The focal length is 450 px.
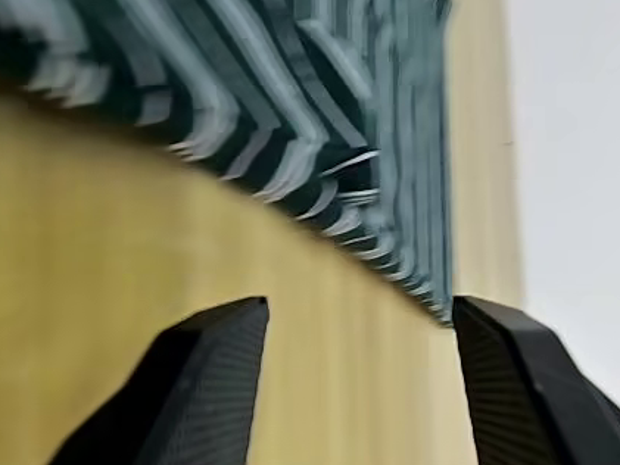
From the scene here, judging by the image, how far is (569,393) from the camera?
0.060m

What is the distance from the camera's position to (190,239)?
6.58 inches

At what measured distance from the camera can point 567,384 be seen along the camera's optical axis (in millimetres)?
61

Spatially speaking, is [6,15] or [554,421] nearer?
[554,421]

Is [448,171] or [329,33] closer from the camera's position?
[329,33]

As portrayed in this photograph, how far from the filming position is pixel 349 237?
0.799ft

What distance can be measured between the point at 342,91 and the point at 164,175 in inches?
4.40

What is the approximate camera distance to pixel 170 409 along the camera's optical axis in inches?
2.32

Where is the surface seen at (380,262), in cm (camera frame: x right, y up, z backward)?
(4.4, -1.9, -27.8)

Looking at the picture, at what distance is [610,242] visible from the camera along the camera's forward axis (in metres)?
0.633

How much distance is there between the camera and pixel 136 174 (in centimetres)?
15.2

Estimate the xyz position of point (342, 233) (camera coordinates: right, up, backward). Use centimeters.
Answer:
(1.7, -0.1, -23.6)

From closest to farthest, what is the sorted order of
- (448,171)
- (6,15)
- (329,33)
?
(6,15) → (329,33) → (448,171)

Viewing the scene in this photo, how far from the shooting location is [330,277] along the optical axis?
0.799 feet

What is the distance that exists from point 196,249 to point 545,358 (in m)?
0.130

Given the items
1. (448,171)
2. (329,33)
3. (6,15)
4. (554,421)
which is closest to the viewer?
(554,421)

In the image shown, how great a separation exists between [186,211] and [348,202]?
0.297 ft

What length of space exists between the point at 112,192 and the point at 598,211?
690 mm

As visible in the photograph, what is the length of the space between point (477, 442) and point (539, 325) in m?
0.025

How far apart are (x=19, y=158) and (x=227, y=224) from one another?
0.251ft

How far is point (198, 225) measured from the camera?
0.561ft

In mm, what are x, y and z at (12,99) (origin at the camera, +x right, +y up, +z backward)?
(-81, 36, -126)
